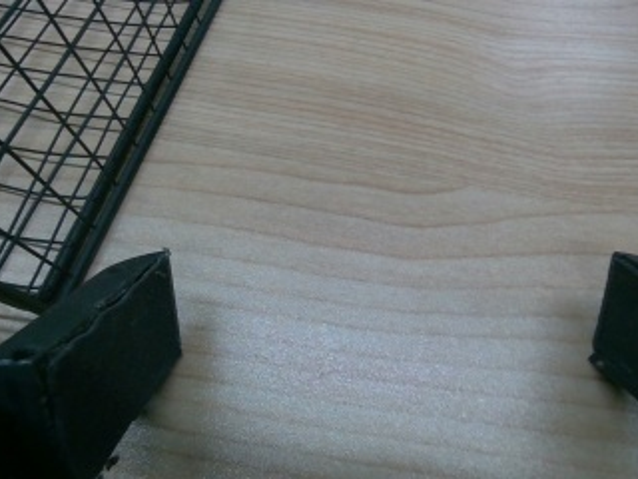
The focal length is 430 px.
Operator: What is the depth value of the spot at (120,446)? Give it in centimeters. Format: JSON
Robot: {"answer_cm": 9.0}
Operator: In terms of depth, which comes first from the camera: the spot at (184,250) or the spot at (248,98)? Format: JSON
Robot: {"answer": "spot at (184,250)"}
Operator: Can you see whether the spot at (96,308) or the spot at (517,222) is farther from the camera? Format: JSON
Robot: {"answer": "spot at (517,222)"}
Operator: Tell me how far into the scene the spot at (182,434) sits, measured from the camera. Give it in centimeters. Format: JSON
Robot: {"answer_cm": 9.0}
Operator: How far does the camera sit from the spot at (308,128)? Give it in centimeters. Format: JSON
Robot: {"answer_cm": 12.4}
